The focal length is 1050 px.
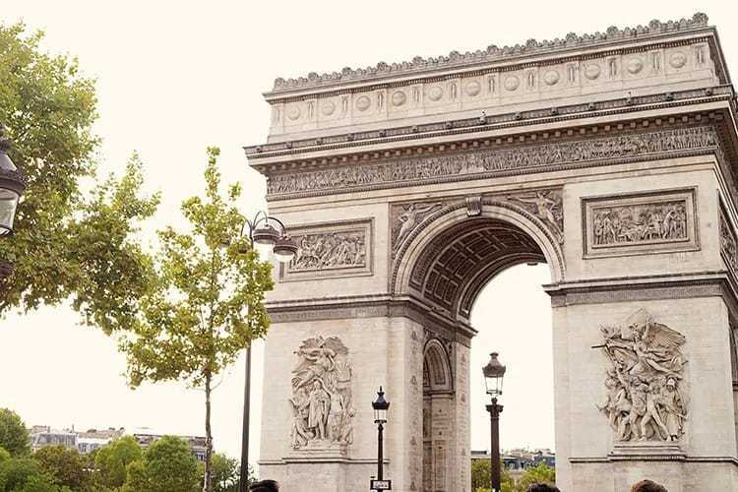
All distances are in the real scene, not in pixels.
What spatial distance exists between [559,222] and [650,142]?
2.97 m

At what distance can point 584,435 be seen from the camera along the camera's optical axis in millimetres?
24859

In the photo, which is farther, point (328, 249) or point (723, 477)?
point (328, 249)

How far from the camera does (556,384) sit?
25672 millimetres

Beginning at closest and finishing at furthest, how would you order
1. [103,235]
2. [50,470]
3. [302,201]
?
1. [103,235]
2. [302,201]
3. [50,470]

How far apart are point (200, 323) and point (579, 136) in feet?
39.4

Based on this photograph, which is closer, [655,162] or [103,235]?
[103,235]

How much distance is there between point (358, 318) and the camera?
27.7 m

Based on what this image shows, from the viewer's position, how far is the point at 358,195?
28562 millimetres

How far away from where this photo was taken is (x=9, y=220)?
771cm

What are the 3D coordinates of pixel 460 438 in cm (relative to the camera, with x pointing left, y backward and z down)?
(-267, -3075, 564)

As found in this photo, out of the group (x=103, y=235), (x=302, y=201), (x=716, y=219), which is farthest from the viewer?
(x=302, y=201)

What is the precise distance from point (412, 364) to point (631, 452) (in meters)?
6.42

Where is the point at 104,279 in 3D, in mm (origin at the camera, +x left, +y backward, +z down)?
(5215, -20719, 670)

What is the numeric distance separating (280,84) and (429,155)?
17.8 feet

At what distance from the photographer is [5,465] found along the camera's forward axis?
68.1 metres

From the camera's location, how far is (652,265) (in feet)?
82.0

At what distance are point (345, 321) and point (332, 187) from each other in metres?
3.78

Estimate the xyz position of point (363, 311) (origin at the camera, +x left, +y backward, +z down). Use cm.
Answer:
(14, -2764, 172)

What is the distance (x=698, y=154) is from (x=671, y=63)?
262cm

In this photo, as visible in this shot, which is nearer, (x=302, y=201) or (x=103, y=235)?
(x=103, y=235)

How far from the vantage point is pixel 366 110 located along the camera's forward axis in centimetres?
2922

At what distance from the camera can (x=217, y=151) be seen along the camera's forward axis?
19.9m
